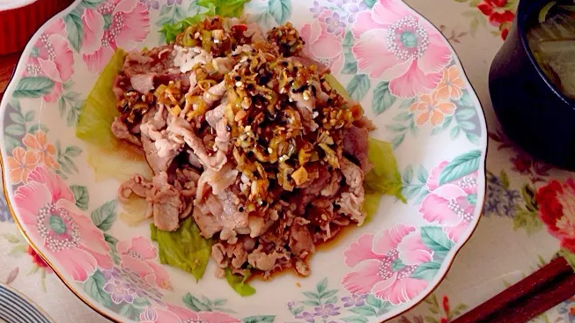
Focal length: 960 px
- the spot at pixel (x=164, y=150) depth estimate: 44.8 cm.
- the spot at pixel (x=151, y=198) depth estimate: 44.9 cm.
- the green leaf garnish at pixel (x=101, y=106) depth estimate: 47.2 cm.
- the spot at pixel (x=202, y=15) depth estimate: 49.5 cm.
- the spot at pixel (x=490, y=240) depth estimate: 47.0 cm.
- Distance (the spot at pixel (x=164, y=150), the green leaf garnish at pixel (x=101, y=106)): 4.5 cm.
